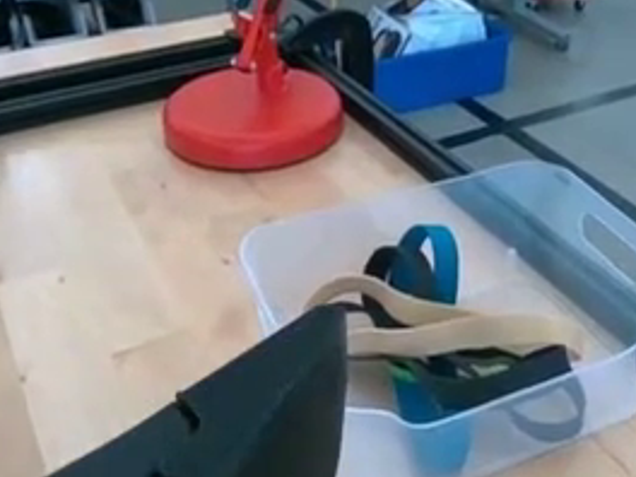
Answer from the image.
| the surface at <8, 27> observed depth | 2.2 m |
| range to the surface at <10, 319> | 0.5 m |
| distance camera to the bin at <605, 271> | 0.4 m |
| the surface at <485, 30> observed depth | 2.5 m |
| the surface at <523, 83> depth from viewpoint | 2.6 m |
